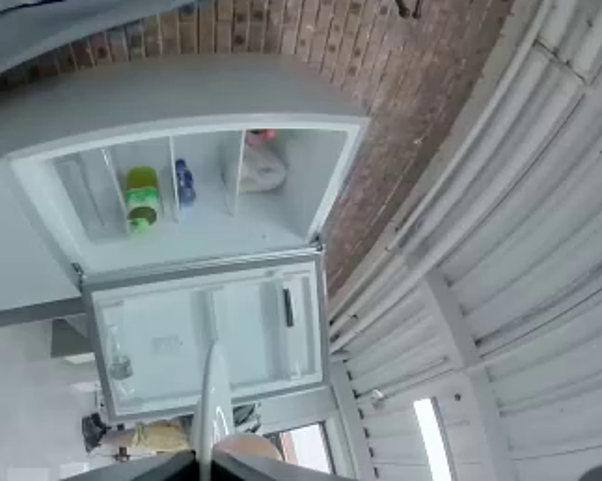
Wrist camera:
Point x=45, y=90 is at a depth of 0.568 meters.
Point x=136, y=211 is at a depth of 0.773 meters.
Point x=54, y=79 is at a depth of 0.627 meters.
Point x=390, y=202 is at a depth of 1.936 meters.
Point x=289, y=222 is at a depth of 1.033 meters.
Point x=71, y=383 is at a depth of 1.439 meters.
